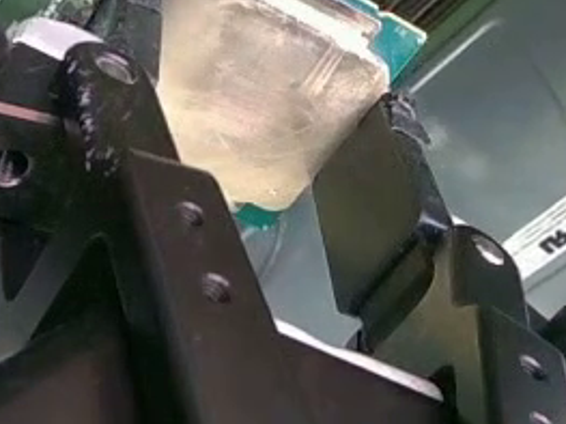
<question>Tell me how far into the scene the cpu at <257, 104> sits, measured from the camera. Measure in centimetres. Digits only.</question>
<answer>14.9</answer>
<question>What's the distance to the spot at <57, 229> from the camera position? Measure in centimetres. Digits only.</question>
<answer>9.9</answer>
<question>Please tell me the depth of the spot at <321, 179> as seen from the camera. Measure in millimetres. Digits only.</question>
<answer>157</answer>
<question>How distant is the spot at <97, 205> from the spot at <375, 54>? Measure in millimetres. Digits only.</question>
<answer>71</answer>
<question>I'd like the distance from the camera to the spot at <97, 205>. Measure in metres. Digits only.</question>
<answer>0.090</answer>
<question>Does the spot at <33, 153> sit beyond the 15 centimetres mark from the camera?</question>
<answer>no</answer>
